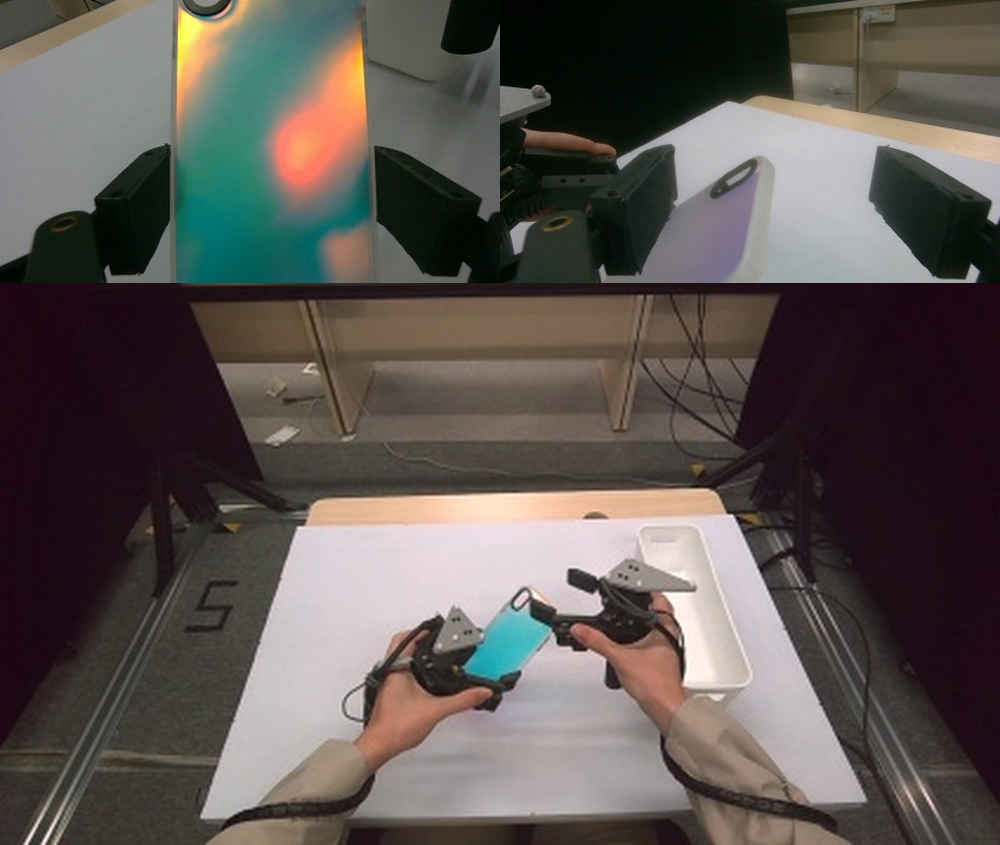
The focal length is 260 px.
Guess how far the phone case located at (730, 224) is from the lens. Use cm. 10
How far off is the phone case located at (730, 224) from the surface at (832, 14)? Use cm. 170
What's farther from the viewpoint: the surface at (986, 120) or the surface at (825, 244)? surface at (986, 120)
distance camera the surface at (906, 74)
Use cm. 204
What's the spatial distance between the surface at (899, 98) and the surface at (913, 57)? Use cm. 53
